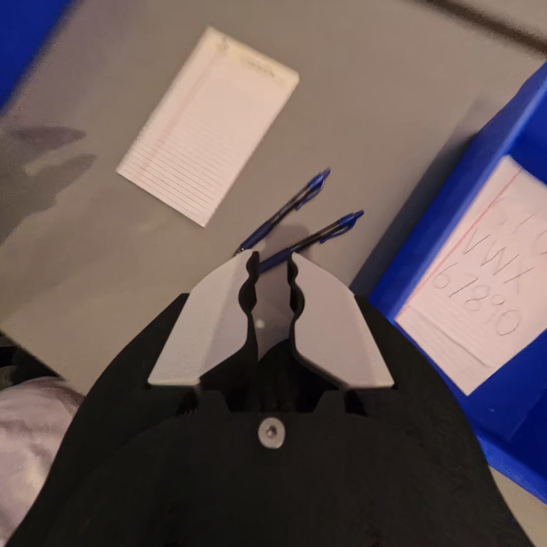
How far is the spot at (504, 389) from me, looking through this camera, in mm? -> ~226 millimetres
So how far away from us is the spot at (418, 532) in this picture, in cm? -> ~3.7 centimetres
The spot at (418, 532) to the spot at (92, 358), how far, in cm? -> ~32.9 centimetres
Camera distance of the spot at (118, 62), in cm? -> ~28.5 centimetres
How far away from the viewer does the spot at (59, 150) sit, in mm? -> ~283 millimetres
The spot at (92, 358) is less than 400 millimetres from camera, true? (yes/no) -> Yes
